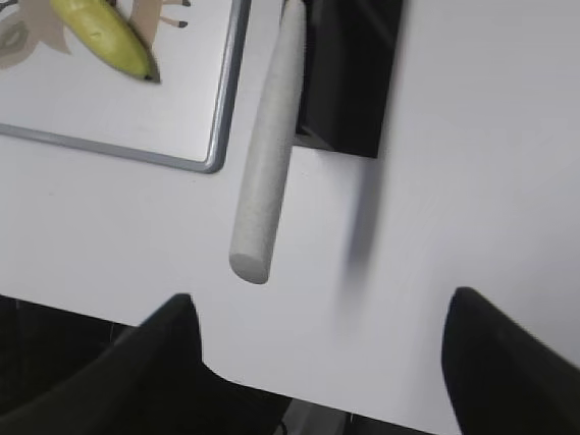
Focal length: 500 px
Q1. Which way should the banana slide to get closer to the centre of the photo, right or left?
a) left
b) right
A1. b

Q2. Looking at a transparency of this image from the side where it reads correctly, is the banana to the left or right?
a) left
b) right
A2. a

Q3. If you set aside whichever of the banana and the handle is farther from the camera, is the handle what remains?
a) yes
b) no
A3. a

